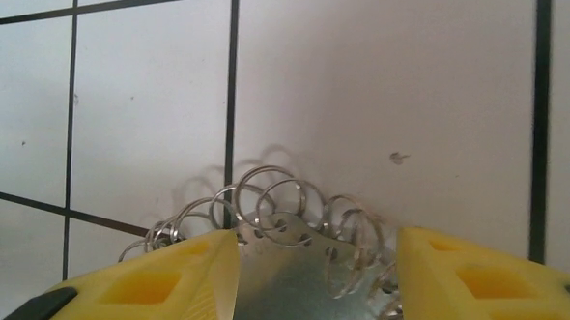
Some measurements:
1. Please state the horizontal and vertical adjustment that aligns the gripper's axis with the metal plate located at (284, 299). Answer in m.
left by 0.010, then down by 0.044
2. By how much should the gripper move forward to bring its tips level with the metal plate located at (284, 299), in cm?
1.9
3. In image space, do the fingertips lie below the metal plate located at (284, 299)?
no
